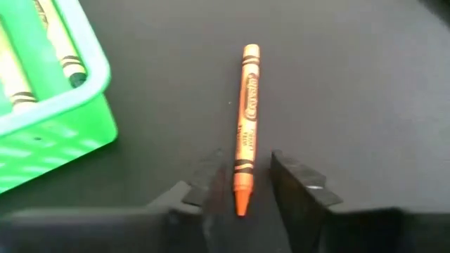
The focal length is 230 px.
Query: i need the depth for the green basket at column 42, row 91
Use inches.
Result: The green basket at column 42, row 91 sits about 4.3in away.
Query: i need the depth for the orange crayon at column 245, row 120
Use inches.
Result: The orange crayon at column 245, row 120 sits about 4.3in away.
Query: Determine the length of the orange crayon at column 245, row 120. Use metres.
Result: around 0.088m
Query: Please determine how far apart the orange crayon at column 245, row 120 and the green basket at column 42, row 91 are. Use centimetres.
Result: About 10.0cm.
